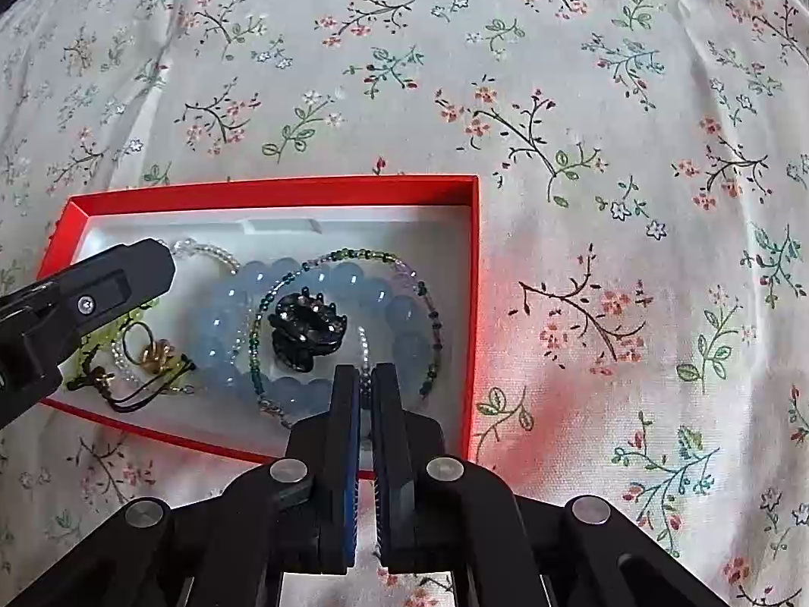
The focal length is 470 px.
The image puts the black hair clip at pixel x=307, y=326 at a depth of 14 cm.
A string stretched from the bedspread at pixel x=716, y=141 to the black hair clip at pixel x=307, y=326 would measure 21 cm.
